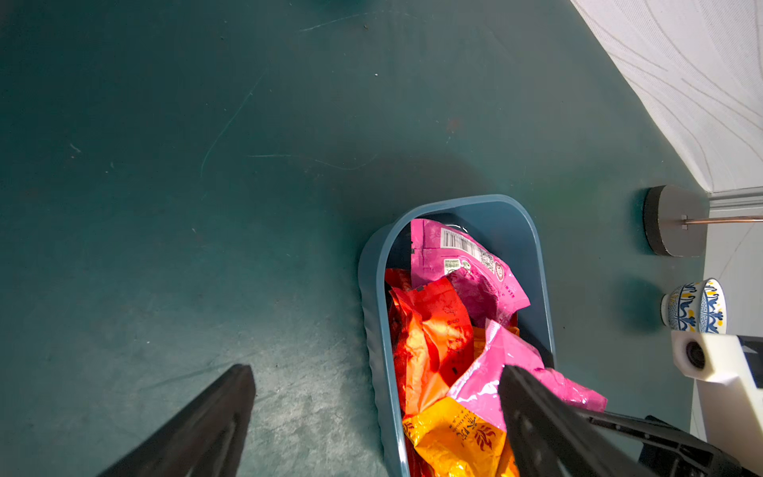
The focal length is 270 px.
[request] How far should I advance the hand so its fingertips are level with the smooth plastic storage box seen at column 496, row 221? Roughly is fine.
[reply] Still 16 cm.
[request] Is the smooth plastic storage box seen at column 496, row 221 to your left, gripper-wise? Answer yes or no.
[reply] No
